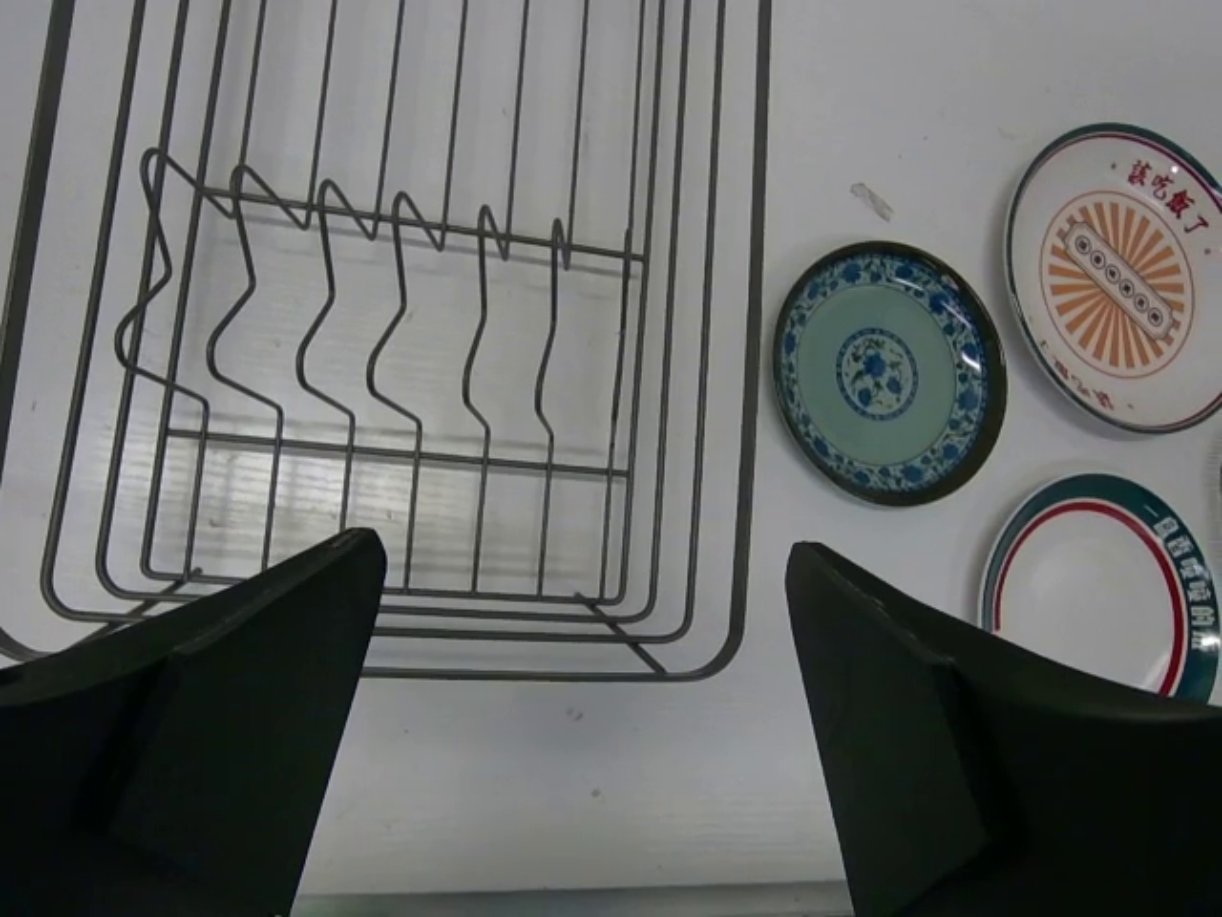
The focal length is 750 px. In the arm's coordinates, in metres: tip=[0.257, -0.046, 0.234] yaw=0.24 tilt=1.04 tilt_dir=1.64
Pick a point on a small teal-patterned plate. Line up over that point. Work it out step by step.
Small teal-patterned plate: pixel (888, 367)
Where the gripper would land: (474, 560)
Error right in the picture ≈ 0.231 m
Error up in the picture ≈ 0.112 m
Picture right, in the arm's axes = (cos(yaw), sin(yaw)) = (cos(0.24), sin(0.24)) = (0.971, 0.238)
Picture up, in the arm's axes = (-sin(yaw), cos(yaw)) = (-0.238, 0.971)
Move = error right × picture right + error up × picture up = 0.231 × (0.971, 0.238) + 0.112 × (-0.238, 0.971) = (0.198, 0.164) m
Goal = tip + move = (0.257, -0.046) + (0.198, 0.164) = (0.455, 0.118) m
Length of the move = √(0.198² + 0.164²) = 0.257 m
Lined up before the move (within 0.02 m)? 0.257 ≥ 0.02, so no
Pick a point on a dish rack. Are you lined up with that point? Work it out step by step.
Dish rack: pixel (422, 287)
Where the gripper would land: (474, 560)
Error right in the picture ≈ -0.030 m
Error up in the picture ≈ 0.133 m
Picture right, in the arm's axes = (cos(yaw), sin(yaw)) = (cos(0.24), sin(0.24)) = (0.971, 0.238)
Picture up, in the arm's axes = (-sin(yaw), cos(yaw)) = (-0.238, 0.971)
Move = error right × picture right + error up × picture up = -0.030 × (0.971, 0.238) + 0.133 × (-0.238, 0.971) = (-0.061, 0.122) m
Goal = tip + move = (0.257, -0.046) + (-0.061, 0.122) = (0.196, 0.076) m
Length of the move = √((-0.061)² + 0.122²) = 0.136 m
Lined up (within 0.02 m)? 0.136 ≥ 0.02, so no
